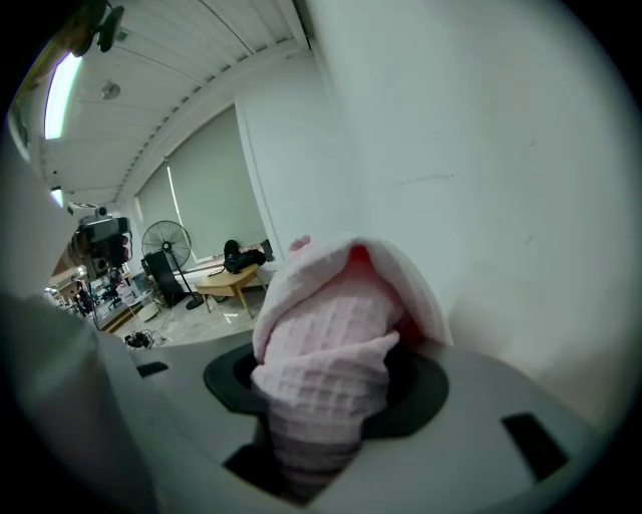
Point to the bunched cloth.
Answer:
[331, 340]

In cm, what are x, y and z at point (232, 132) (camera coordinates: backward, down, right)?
(-136.0, -143.1, -108.9)

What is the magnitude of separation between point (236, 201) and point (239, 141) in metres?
0.73

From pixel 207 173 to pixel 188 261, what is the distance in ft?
5.28

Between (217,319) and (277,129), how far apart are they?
2.33 meters

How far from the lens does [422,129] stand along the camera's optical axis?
18.4 centimetres

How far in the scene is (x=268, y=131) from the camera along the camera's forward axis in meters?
1.22

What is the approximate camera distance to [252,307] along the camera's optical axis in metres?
1.77

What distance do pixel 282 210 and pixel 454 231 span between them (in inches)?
59.84

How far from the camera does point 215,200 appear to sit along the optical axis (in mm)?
1708

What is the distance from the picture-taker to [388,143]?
346 millimetres

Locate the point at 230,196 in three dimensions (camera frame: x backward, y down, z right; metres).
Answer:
(-1.664, -0.699, -1.171)

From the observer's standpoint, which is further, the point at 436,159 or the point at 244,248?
the point at 244,248

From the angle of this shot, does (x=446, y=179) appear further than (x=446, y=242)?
No

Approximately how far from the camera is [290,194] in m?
1.44

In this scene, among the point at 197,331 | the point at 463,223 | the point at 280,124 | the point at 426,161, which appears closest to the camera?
the point at 463,223

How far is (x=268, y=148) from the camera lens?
50.77 inches

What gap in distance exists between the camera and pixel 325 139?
1208mm
